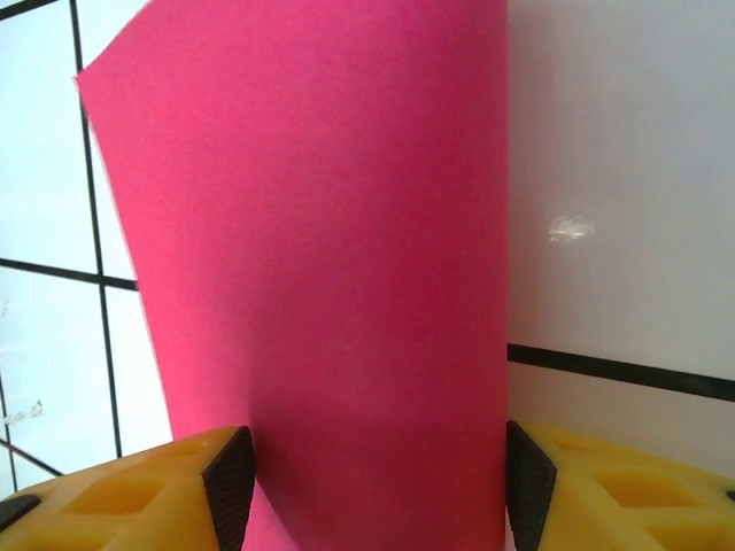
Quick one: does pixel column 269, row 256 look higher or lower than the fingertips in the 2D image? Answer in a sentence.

Pixel column 269, row 256 is higher in the 2D image.

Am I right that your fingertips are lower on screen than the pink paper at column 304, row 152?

Yes.

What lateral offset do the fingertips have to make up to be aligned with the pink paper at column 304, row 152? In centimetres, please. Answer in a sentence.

Measured left/right from the fingertips, the pink paper sits 1.4 centimeters to the left.

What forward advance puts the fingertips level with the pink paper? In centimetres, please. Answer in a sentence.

The pink paper lies ahead of the gripper tips, along the gripper axis, by 2.0 centimeters.

